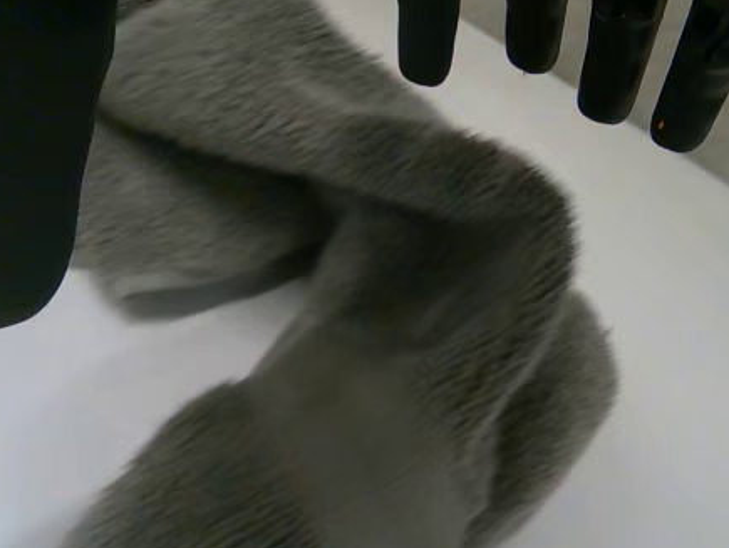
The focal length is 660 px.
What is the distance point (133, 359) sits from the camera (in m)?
0.333

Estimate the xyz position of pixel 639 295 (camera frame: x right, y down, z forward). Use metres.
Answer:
(0.202, 0.016, 0.474)

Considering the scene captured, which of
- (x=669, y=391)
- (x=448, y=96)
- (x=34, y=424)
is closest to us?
(x=34, y=424)

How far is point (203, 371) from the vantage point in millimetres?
337

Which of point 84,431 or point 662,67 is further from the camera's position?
point 662,67

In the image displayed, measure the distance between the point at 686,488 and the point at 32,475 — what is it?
33.3cm

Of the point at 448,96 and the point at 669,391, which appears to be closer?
the point at 669,391

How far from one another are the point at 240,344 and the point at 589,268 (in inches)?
10.48

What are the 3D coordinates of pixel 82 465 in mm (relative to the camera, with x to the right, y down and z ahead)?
(-122, 83, 290)

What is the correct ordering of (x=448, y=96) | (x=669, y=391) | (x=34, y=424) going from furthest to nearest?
(x=448, y=96)
(x=669, y=391)
(x=34, y=424)

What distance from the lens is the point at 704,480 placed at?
1.201ft

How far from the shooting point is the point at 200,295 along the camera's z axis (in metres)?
0.375

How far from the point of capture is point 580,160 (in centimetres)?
59.1

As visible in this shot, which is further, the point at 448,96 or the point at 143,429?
the point at 448,96

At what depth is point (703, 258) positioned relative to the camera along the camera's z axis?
53.0 cm

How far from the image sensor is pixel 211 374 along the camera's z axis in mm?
336

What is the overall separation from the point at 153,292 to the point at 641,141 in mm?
503

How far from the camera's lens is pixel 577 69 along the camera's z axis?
0.687 m

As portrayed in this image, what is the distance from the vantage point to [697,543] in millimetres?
335

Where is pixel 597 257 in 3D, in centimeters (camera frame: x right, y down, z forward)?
(17.7, -1.3, 49.2)

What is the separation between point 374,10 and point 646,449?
0.525m

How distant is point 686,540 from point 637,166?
14.86 inches

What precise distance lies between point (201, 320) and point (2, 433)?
4.23 inches
